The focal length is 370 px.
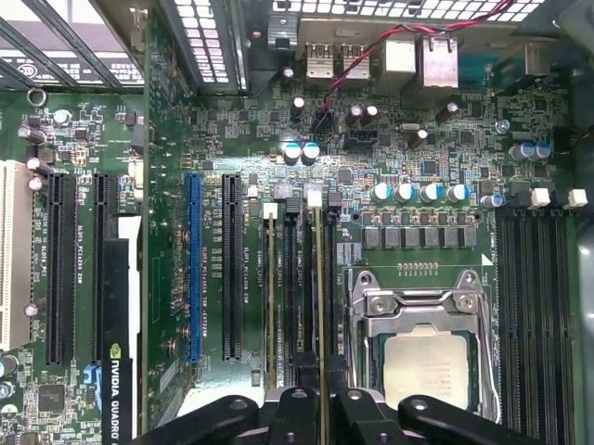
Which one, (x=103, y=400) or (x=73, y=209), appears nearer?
(x=103, y=400)

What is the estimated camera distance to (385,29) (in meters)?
0.16

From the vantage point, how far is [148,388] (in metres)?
0.11

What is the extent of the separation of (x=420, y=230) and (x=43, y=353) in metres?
0.20

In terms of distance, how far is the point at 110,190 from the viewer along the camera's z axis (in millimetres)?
176

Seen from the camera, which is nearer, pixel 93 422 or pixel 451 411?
pixel 451 411

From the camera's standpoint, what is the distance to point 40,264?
17.7 centimetres

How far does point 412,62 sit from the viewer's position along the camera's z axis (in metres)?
0.17

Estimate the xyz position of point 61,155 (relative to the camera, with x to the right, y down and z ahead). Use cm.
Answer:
(-11.5, -3.6, 18.0)

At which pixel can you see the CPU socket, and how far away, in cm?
(424, 352), 18.3 cm

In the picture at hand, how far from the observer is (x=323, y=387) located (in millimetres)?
136

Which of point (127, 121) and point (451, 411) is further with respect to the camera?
point (127, 121)

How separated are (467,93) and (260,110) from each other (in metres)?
0.11

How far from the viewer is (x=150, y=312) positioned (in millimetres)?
117

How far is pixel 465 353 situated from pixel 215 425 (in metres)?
0.14

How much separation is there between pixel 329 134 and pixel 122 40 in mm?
102

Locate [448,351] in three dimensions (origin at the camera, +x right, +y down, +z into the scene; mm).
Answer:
(77, 63, 184)

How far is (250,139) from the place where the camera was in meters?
0.19
